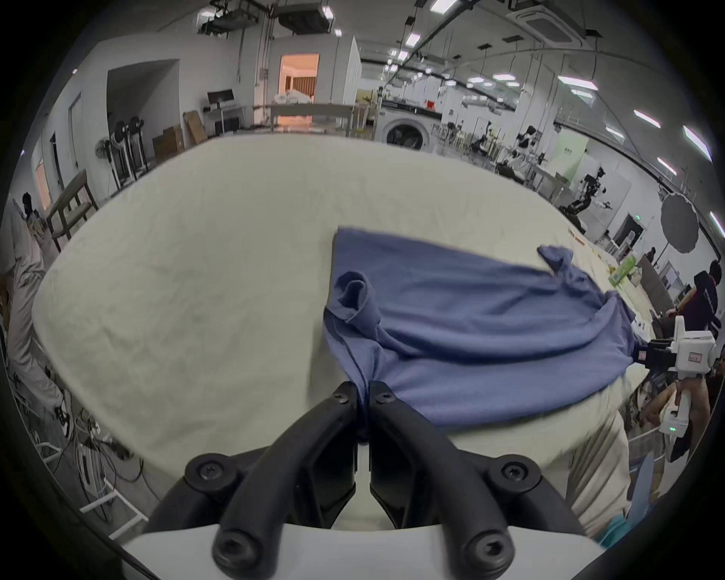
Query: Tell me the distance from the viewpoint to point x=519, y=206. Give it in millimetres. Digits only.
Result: 583
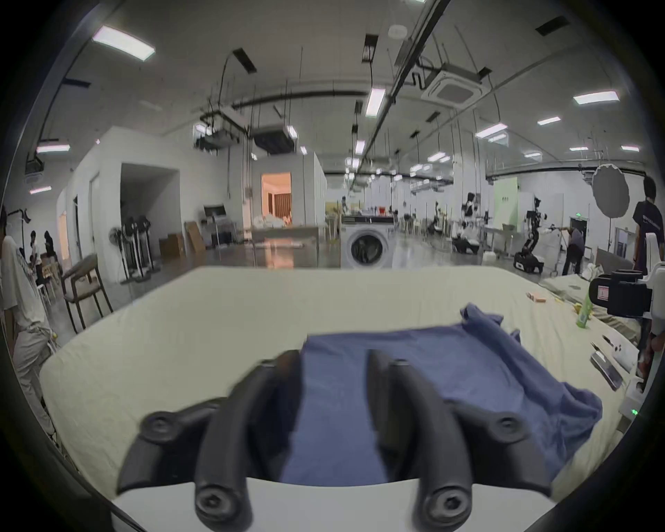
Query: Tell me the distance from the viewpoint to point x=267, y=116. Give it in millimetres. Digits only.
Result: 6018
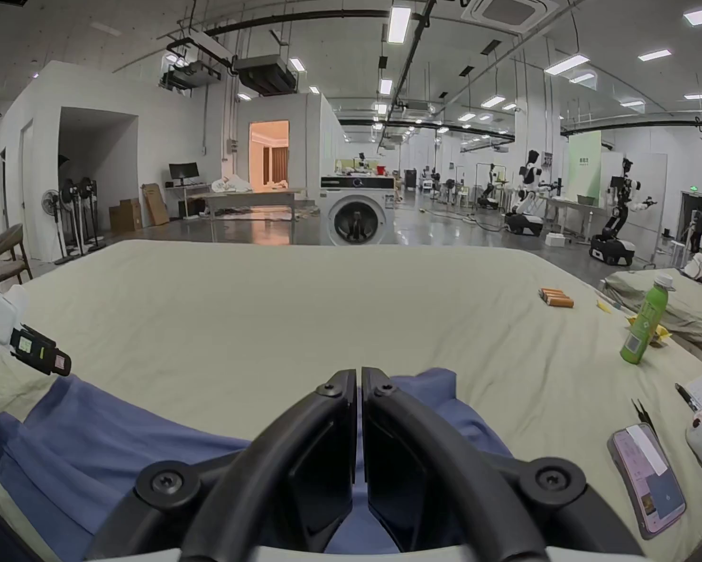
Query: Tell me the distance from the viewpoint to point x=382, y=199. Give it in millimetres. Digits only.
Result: 1970
